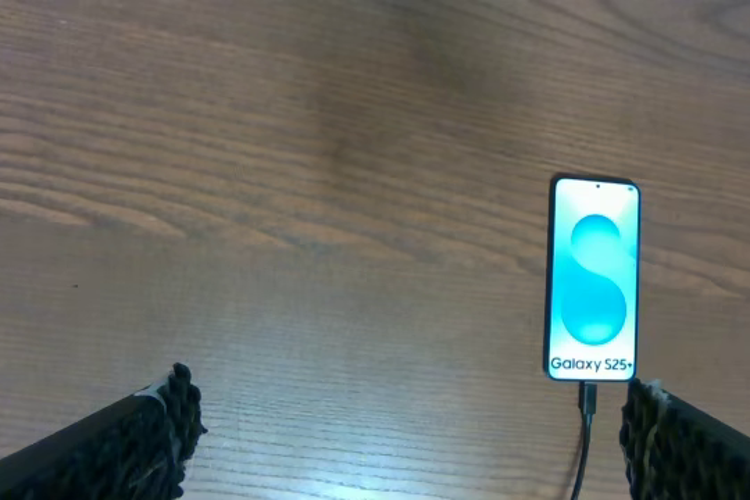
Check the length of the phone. 157 mm
